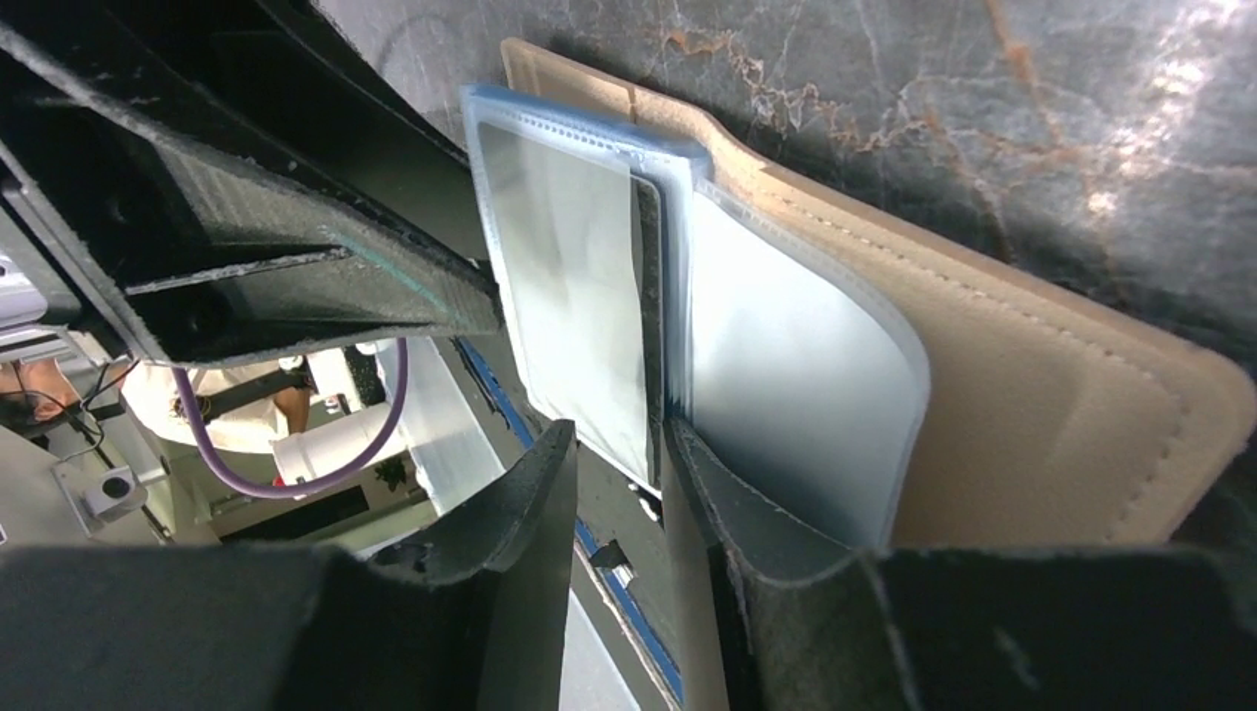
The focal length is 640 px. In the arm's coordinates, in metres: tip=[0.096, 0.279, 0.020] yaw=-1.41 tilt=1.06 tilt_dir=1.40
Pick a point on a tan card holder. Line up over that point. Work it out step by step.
Tan card holder: pixel (1088, 418)
Spot straight below the gripper: (639, 424)
Offset right in the picture ~ 0.080 m
Offset up in the picture ~ 0.056 m
Picture right, in the arm's axes = (cos(yaw), sin(yaw)) = (cos(-1.41), sin(-1.41)) = (0.160, -0.987)
Picture up, in the arm's axes = (-sin(yaw), cos(yaw)) = (0.987, 0.160)
Move = offset right * picture right + offset up * picture up = 0.080 * (0.160, -0.987) + 0.056 * (0.987, 0.160) = (0.068, -0.070) m
Target = tip + move = (0.096, 0.279) + (0.068, -0.070) = (0.164, 0.209) m
Distance to move = sqrt(0.068**2 + (-0.070)**2) = 0.098 m
Lined up before moving (within 0.02 m)? 0.098 >= 0.02, so no
